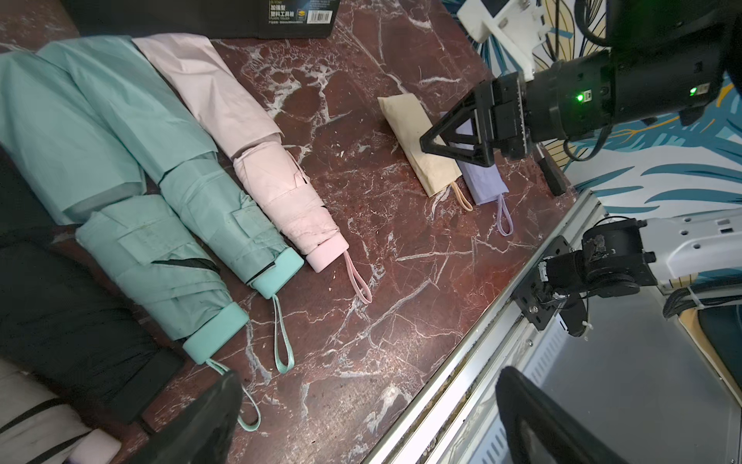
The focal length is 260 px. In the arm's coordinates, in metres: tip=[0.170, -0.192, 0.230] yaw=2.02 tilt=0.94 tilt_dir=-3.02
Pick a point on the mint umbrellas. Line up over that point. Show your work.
Mint umbrellas: at (225, 225)
Spot straight below the gripper: (291, 359)
Offset right in the picture ≈ -0.081 m
Offset up in the picture ≈ 0.118 m
Picture right, in the arm's axes = (cos(yaw), sin(yaw)) = (cos(2.02), sin(2.02)) = (-0.434, 0.901)
Picture up, in the arm's axes = (-sin(yaw), cos(yaw)) = (-0.901, -0.434)
Move = offset right * picture right + offset up * picture up = -0.081 * (-0.434, 0.901) + 0.118 * (-0.901, -0.434) = (-0.071, -0.124) m
Goal = tip + move = (0.170, -0.192) + (-0.071, -0.124) = (0.099, -0.316) m
Distance to move = sqrt((-0.071)^2 + (-0.124)^2) = 0.143 m
Lined up before the move (within 0.02 m)? 0.143 >= 0.02, so no
